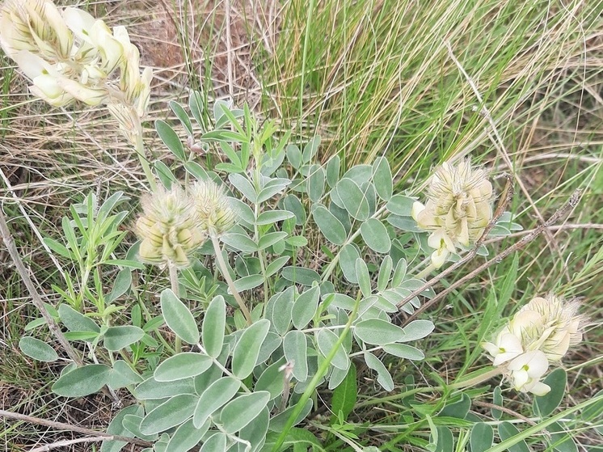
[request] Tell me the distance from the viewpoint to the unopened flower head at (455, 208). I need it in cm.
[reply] 39.9
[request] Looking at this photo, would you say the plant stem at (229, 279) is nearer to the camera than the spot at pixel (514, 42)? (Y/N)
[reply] Y
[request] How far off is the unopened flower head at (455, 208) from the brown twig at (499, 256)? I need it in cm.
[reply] 3.5
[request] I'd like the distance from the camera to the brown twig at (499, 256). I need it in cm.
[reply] 41.1
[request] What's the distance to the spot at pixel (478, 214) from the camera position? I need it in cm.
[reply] 40.3
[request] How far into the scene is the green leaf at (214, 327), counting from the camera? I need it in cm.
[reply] 39.5
